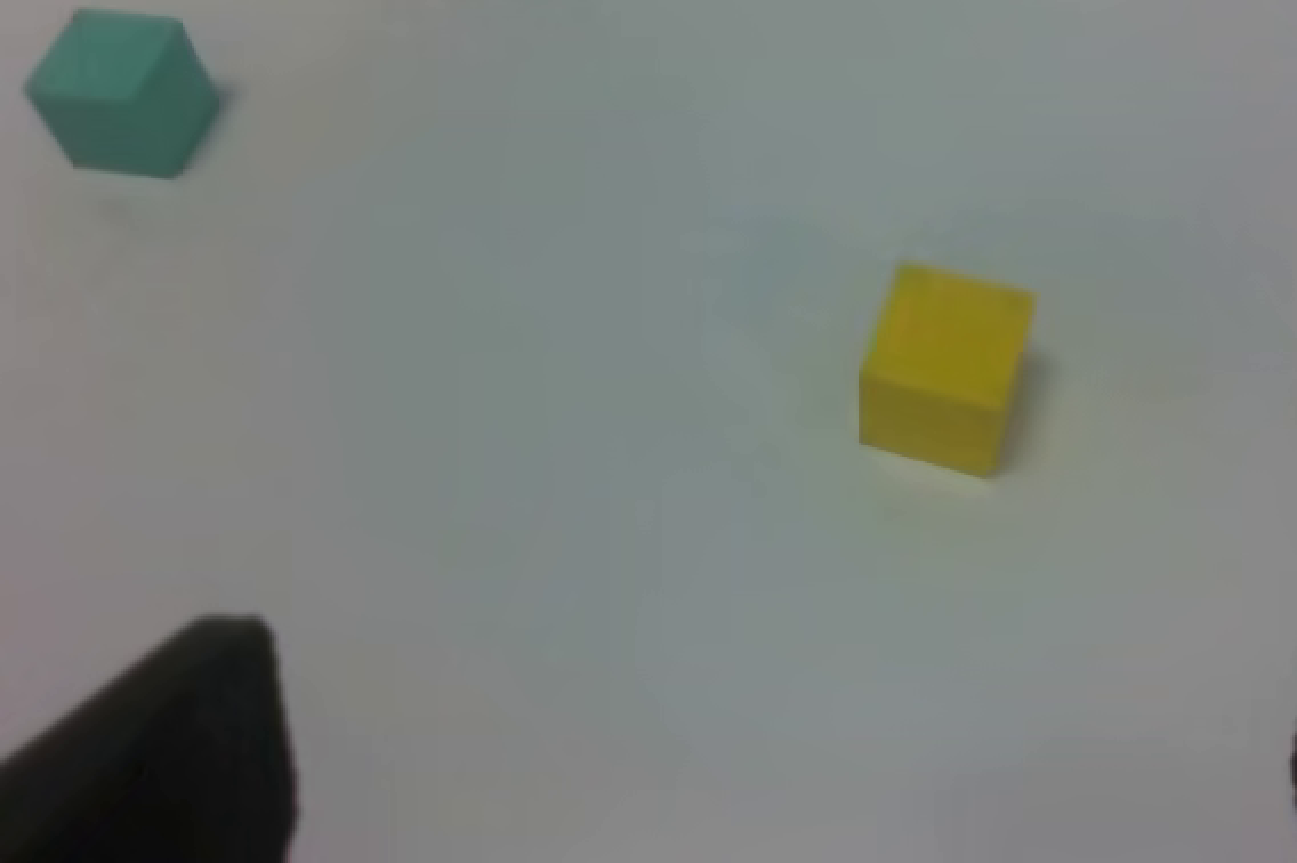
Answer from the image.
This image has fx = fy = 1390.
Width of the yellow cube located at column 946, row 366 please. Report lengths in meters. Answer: approximately 0.041 meters
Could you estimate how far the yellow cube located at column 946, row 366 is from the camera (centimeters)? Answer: approximately 37.2 centimeters
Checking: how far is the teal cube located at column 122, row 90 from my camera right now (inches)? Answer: approximately 17.9 inches
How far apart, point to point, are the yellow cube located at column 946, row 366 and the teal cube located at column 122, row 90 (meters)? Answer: approximately 0.282 meters
